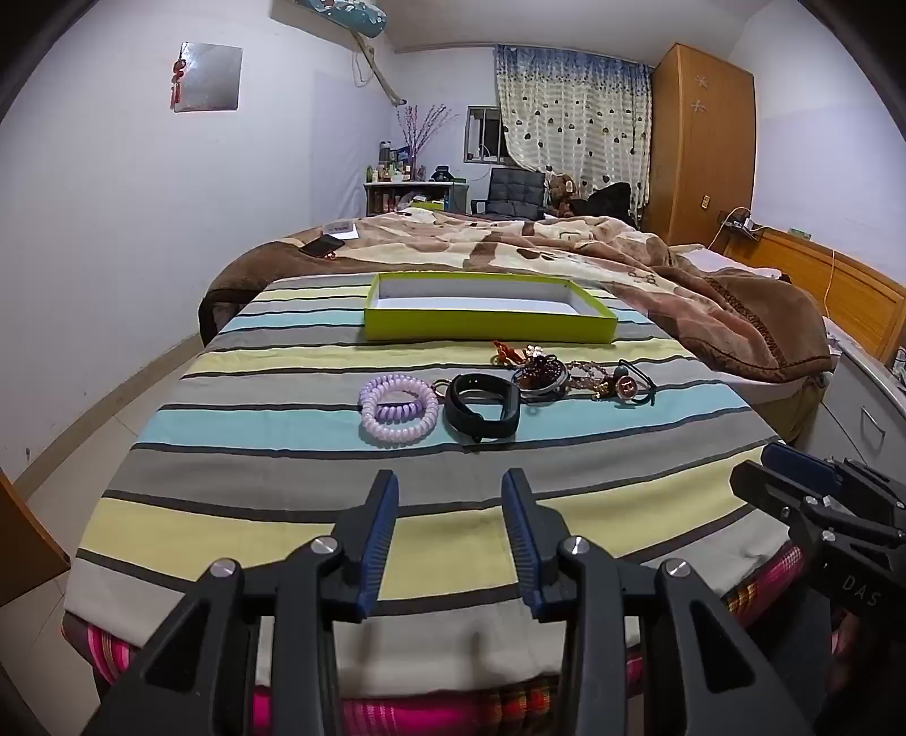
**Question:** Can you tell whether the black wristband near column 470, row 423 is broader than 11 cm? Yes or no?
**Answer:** No.

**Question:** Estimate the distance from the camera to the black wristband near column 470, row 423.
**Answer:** It's about 22.7 cm away.

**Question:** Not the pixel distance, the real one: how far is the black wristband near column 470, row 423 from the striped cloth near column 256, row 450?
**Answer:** My estimate is 14.5 cm.

